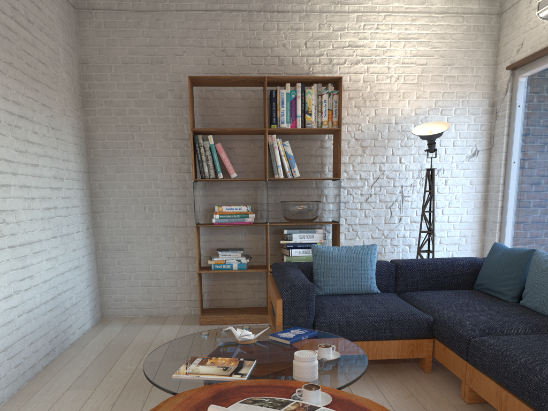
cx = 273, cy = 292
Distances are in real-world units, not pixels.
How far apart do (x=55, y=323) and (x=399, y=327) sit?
8.25ft

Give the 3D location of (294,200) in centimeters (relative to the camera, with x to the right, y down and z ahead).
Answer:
(20, -91, 461)

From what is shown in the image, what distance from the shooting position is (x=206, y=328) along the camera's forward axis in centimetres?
425

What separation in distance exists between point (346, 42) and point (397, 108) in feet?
2.56

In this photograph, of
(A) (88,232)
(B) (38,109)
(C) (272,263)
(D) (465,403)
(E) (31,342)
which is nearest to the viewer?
(D) (465,403)

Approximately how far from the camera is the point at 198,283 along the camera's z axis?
4.29 metres

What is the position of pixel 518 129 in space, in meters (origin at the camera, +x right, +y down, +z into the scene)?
(2.25, -1.50, 4.30)

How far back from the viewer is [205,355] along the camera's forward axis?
90.5 inches

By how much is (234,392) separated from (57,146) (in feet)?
9.43

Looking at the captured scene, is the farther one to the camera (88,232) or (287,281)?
(88,232)

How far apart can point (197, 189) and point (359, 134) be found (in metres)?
1.65

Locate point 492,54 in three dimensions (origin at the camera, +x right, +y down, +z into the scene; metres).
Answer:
(2.08, -2.27, 4.46)

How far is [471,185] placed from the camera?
15.4 ft

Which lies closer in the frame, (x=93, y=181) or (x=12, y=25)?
(x=12, y=25)

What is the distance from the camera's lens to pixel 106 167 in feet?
14.5

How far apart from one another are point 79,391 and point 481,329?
2.45 meters

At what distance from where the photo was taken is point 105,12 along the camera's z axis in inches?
164

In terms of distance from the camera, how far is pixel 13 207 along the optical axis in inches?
115

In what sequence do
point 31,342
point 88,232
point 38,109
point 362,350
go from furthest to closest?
1. point 88,232
2. point 38,109
3. point 31,342
4. point 362,350

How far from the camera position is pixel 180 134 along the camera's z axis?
4409mm

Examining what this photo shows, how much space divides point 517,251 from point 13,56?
3643 millimetres

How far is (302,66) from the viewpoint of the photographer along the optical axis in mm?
4362

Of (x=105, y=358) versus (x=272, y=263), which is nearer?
(x=105, y=358)
